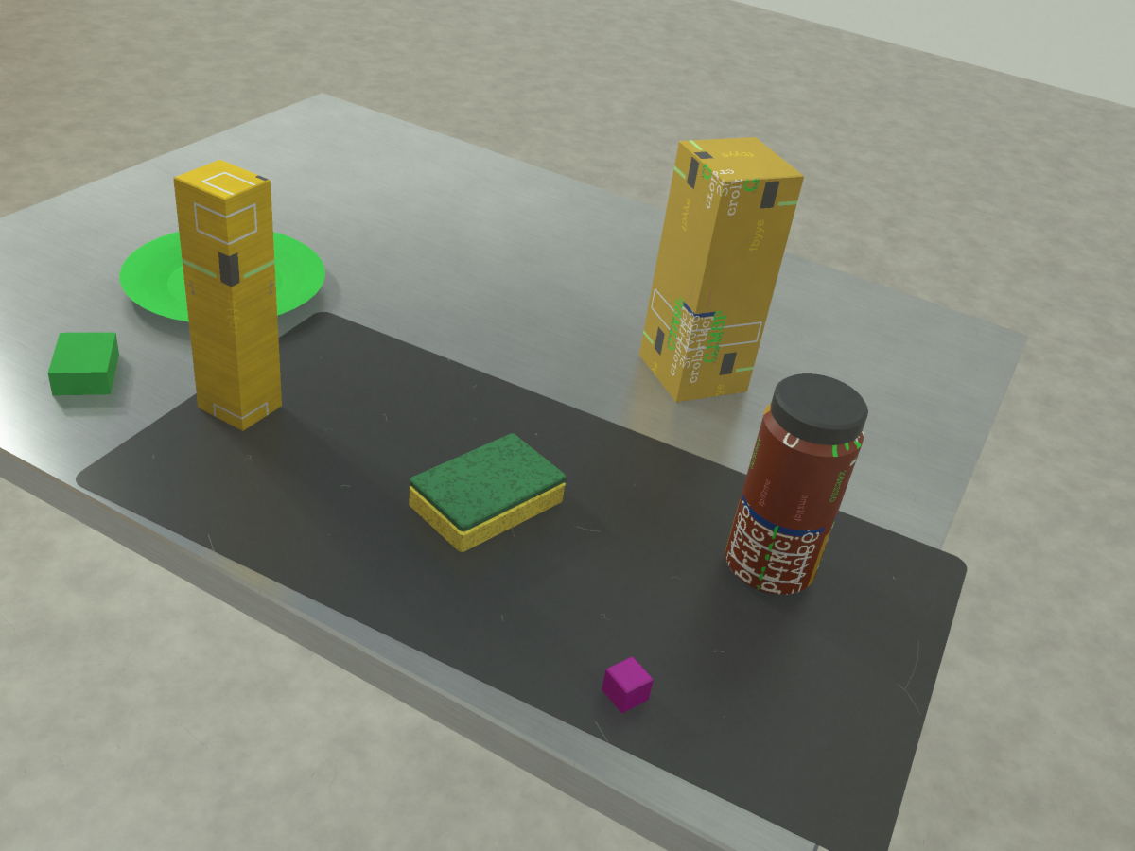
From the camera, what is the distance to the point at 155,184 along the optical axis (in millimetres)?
1062

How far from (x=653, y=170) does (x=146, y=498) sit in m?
2.827

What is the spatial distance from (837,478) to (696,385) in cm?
23.6

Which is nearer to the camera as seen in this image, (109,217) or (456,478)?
(456,478)

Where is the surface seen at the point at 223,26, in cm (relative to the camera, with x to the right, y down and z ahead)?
(-125.2, -145.5, 394.6)

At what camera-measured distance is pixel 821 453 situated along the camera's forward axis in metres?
0.629

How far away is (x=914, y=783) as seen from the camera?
5.352ft

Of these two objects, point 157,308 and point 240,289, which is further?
point 157,308

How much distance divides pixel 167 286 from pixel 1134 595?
1845mm

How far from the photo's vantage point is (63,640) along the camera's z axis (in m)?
1.658

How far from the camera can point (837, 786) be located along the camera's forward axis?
59.1 centimetres

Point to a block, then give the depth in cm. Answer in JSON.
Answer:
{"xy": [627, 685], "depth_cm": 60.5}

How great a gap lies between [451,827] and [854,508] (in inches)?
36.49

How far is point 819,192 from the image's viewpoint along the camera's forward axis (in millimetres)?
3370

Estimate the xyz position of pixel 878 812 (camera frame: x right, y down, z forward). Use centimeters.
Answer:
(16.7, 20.8, 58.1)

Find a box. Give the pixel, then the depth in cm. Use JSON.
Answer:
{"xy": [717, 265], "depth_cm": 79.7}

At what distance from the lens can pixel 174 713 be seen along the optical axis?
1.577m

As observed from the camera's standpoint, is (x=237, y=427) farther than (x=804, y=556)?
Yes

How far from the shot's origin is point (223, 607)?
1748mm
